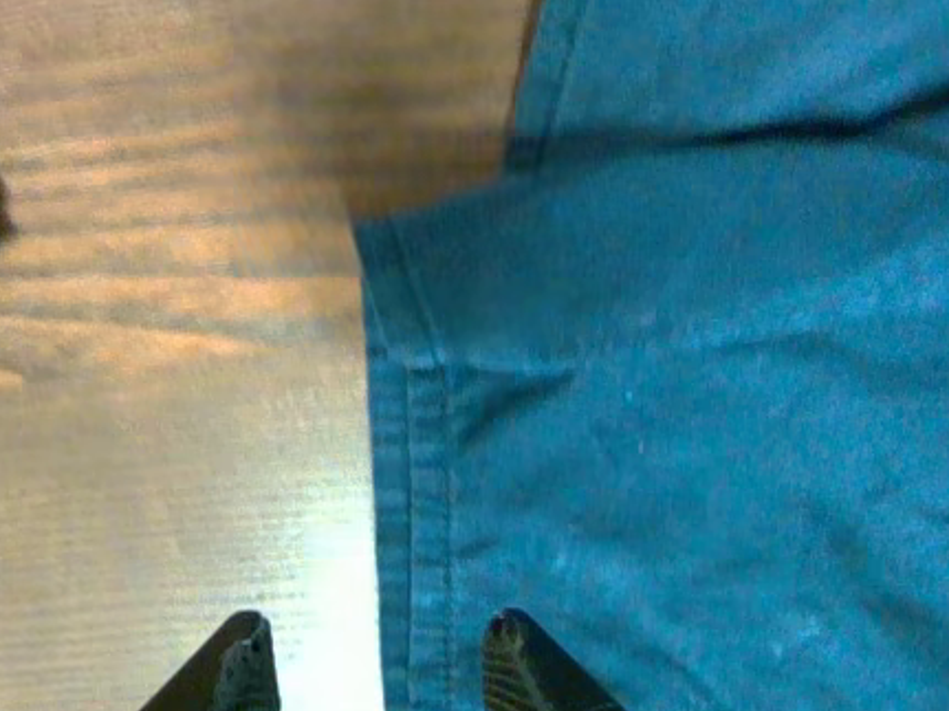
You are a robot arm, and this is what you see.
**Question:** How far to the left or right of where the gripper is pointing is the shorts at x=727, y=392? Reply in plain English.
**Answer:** Probably 10 cm right.

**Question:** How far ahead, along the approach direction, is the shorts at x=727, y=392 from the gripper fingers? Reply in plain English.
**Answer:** 11 cm.

